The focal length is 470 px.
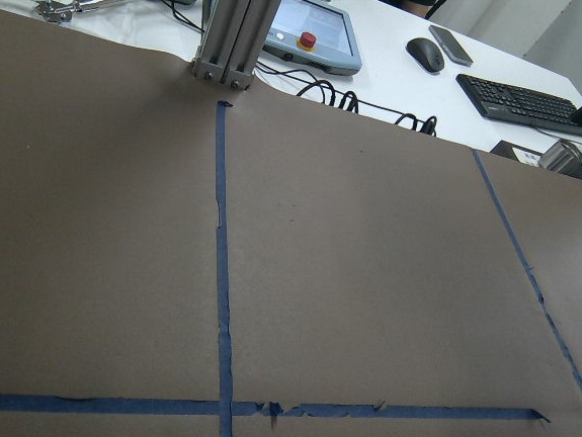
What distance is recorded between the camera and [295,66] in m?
0.85

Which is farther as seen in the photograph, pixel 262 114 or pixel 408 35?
pixel 408 35

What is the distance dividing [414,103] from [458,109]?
131 millimetres

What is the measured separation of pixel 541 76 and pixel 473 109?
1.689 feet

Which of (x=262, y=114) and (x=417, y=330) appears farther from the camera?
(x=262, y=114)

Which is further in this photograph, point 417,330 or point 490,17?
point 490,17

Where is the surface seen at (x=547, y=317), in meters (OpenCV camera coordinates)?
(0.300, 0.116, 0.547)

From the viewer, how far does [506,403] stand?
0.44m

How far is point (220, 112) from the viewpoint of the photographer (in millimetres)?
534

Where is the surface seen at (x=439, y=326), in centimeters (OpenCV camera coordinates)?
(14.9, 10.8, 46.9)

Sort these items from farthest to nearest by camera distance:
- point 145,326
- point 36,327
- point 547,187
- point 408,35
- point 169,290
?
point 408,35 → point 547,187 → point 169,290 → point 145,326 → point 36,327

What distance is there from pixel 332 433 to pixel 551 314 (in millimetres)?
344

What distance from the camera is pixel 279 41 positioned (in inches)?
32.75

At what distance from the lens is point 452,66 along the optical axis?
116.5 centimetres

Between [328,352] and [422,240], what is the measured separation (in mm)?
207

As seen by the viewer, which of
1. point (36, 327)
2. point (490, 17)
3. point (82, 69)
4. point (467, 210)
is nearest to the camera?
point (36, 327)

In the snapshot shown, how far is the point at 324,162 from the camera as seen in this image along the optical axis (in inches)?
21.90

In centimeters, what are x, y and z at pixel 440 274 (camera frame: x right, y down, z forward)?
(16.5, 6.2, 51.7)

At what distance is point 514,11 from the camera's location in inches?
82.39

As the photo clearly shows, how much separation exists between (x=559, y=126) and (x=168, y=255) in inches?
43.99

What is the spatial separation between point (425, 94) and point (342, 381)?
77.7 centimetres

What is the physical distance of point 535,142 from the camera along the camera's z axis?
108.6 centimetres

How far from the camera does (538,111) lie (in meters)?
1.16
